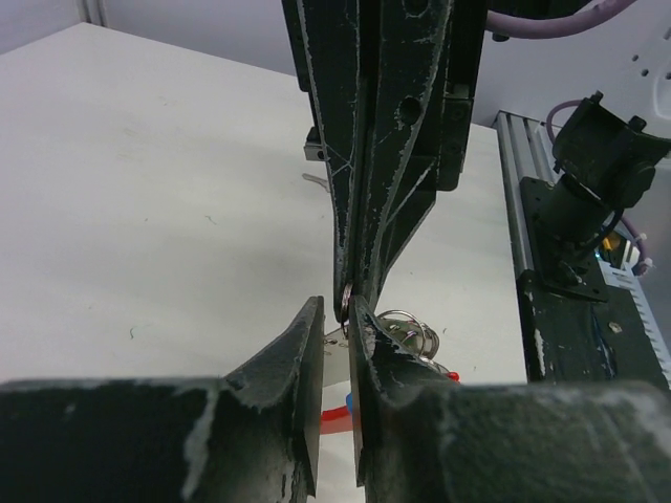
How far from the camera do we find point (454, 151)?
0.584 feet

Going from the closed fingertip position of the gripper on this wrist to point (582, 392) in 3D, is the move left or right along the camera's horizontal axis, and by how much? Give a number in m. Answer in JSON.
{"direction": "right", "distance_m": 0.022}

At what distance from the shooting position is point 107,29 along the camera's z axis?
66.9cm

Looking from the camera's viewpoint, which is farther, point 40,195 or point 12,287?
point 40,195

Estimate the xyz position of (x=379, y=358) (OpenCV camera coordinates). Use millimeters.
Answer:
(8, 23, 88)

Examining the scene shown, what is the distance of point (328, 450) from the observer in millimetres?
266

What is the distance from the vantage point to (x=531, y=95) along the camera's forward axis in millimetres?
676

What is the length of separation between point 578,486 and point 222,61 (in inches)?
29.03

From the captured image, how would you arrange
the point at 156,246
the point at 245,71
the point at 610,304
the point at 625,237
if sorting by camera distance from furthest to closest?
the point at 245,71, the point at 625,237, the point at 610,304, the point at 156,246

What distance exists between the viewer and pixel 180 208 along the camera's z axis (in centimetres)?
40.1

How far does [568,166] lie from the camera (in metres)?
0.398

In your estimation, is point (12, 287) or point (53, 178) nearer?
point (12, 287)

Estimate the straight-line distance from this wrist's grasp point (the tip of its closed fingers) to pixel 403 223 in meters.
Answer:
0.056

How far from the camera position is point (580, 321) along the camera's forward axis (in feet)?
1.251

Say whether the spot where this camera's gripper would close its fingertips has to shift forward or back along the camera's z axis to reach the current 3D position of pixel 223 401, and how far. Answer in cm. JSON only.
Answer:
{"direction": "back", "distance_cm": 11.5}

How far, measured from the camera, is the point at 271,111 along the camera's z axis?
565 mm

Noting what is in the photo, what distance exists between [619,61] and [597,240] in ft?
1.205

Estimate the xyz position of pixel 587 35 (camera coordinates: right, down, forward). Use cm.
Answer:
(36.6, -32.1, 60.2)

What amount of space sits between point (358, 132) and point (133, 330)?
0.247 m

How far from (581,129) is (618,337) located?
0.196m

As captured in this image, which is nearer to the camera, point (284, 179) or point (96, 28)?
point (284, 179)

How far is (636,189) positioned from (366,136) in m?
0.346

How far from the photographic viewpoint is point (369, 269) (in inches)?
5.95

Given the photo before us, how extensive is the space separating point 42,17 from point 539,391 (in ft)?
2.742

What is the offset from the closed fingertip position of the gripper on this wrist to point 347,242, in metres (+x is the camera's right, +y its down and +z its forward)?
(0.004, -0.022, 0.001)

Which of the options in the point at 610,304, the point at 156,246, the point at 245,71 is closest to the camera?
the point at 156,246

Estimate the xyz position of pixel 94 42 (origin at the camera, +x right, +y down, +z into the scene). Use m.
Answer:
(-0.383, -0.323, 0.627)
